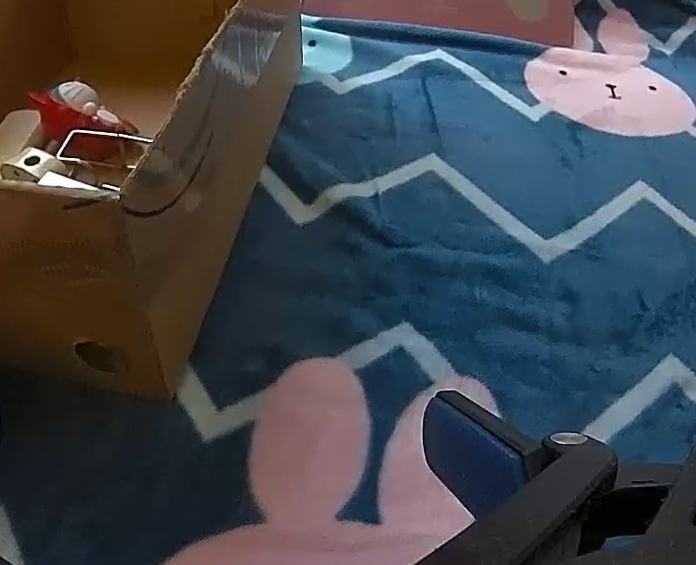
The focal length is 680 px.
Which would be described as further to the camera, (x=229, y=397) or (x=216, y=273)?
(x=216, y=273)

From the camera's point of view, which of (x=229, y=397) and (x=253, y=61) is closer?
(x=229, y=397)

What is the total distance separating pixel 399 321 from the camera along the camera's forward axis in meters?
0.36

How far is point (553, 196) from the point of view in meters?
0.45

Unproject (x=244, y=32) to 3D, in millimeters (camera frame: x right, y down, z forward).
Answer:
(-53, -135, 354)

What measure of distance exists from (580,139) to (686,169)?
0.284 ft

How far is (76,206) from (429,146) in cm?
29.7

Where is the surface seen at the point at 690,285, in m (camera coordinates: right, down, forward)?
(0.213, 0.005, 0.391)

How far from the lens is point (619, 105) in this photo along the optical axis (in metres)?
0.53

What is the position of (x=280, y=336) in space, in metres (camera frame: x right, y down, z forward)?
(-0.034, 0.028, 0.355)

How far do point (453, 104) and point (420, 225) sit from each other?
0.14 metres

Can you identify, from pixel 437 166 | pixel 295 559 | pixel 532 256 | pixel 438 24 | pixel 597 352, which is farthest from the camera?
pixel 438 24

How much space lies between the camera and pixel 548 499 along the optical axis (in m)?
0.08

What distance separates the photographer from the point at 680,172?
47.1 centimetres

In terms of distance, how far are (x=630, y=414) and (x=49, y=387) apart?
0.957ft

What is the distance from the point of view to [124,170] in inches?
17.37

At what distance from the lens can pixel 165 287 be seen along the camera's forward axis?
0.29 meters

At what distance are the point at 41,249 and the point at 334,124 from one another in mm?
284

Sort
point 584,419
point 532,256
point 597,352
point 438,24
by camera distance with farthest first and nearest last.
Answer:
point 438,24 → point 532,256 → point 597,352 → point 584,419

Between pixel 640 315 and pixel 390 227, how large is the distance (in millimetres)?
159

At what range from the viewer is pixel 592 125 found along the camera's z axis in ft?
1.66

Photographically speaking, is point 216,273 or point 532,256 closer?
point 216,273

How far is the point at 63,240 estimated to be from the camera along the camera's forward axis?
247 millimetres
